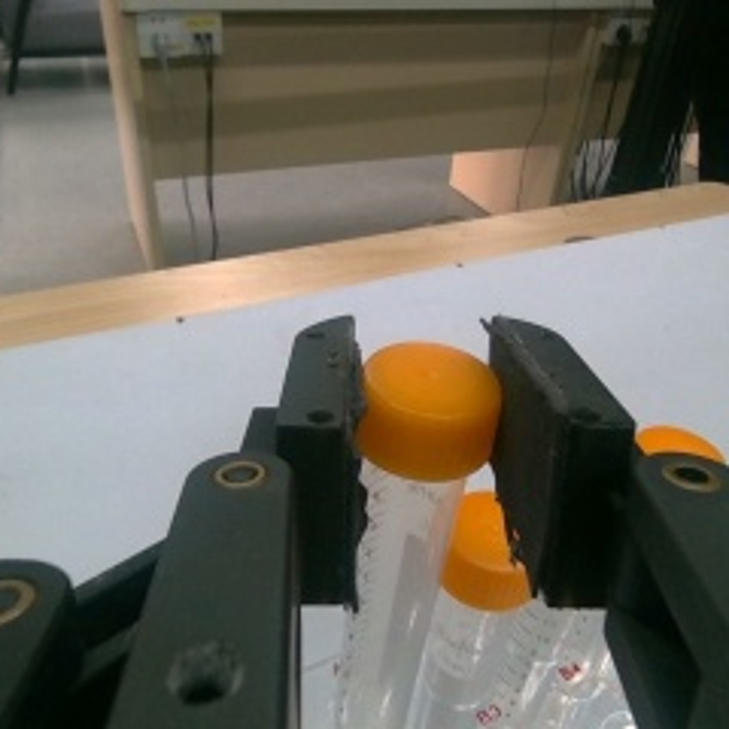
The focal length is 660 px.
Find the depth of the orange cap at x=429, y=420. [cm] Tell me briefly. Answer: Around 9.1 cm.
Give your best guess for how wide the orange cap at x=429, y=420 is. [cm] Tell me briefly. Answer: 1.8 cm wide.
